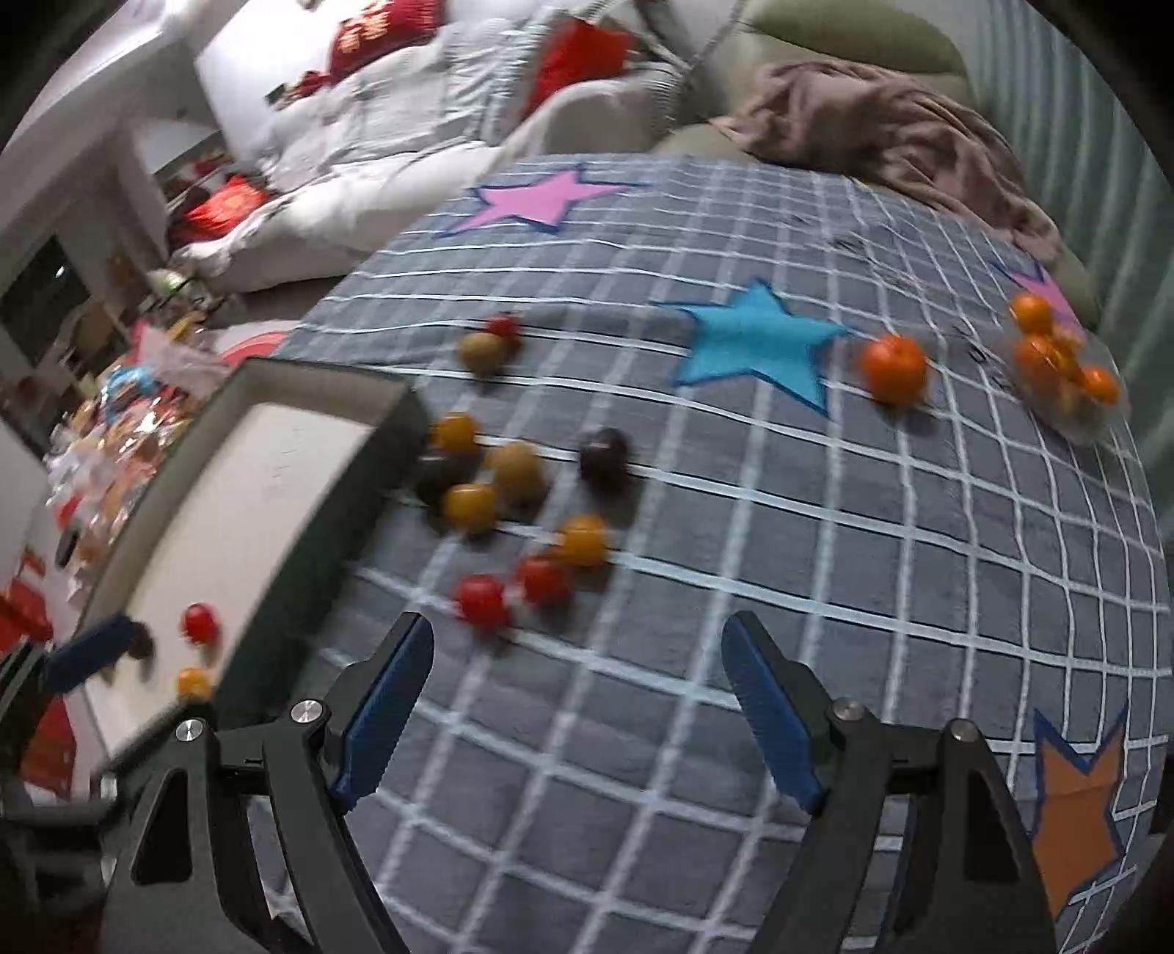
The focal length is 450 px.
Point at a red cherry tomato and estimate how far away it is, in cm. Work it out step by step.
Location: (483, 607)
Endpoints: (476, 575), (487, 631)
Size in pixels = √((487 − 476)² + (631 − 575)²) = 57 px
True size ≈ 2.2 cm
Distance from the camera = focal length × true size ÷ size in pixels = 450 × 2.2 ÷ 57 = 17.4 cm
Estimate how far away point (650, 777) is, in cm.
13.2
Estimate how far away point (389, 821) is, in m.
0.133
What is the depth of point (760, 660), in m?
0.089
